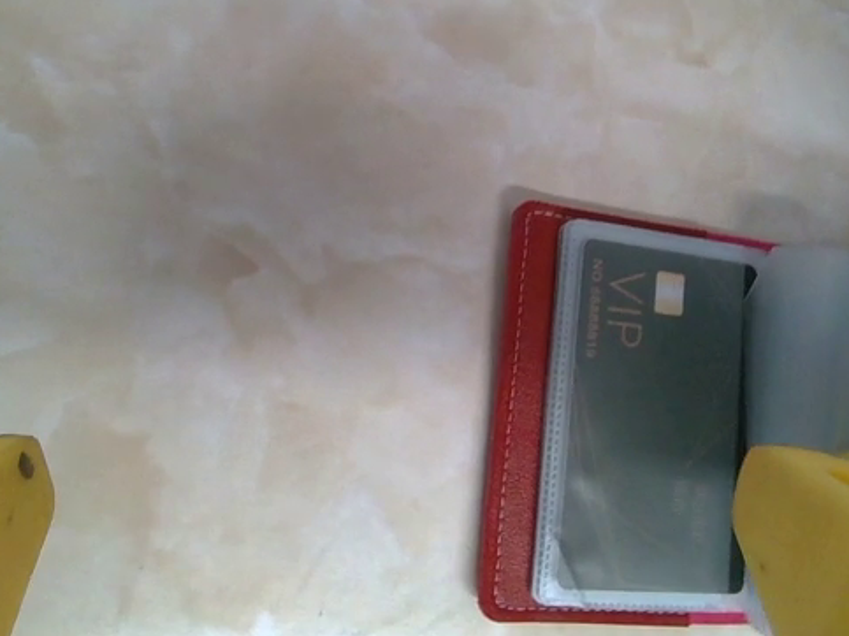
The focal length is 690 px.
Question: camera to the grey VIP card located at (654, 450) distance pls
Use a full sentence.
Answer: The grey VIP card located at (654, 450) sits 17.5 cm from the camera.

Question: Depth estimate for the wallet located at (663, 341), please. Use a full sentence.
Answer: The wallet located at (663, 341) is at a depth of 18.0 cm.

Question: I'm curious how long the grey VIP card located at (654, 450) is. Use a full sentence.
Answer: The longest measurement of the grey VIP card located at (654, 450) is around 8.6 cm.

